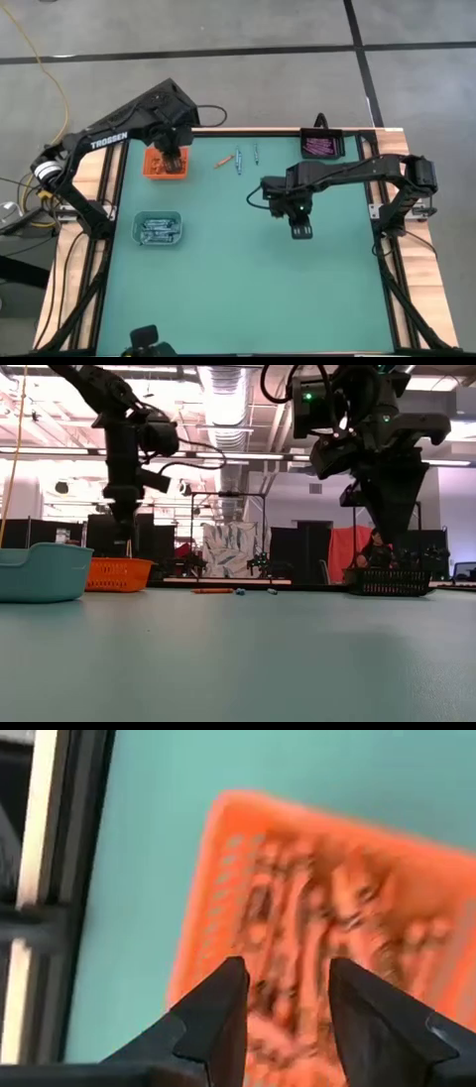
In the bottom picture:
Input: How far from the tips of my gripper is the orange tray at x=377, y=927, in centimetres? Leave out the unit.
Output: 8.8
